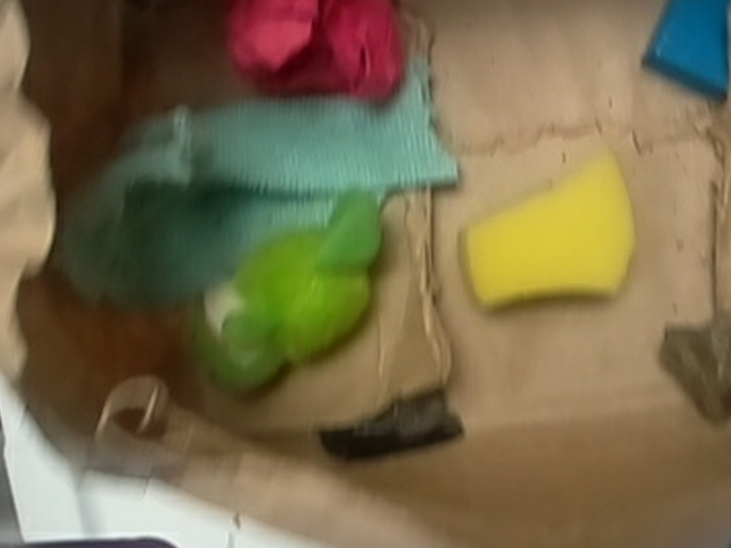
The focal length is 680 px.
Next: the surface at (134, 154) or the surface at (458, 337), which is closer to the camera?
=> surface at (134, 154)
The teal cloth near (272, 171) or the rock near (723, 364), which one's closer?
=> rock
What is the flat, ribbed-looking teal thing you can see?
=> It looks like a piece of teal cloth.
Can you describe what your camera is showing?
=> I see a slightly blurry view into a brown cardboard box holding a teal cloth, a green toy-like object, a yellow sponge-like piece, a crumpled reddish-pink item, a blue object at the corner and some dark scraps.
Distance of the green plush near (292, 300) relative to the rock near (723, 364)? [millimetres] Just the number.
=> 139
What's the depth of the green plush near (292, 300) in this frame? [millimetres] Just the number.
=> 215
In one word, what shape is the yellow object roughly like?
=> Wedge
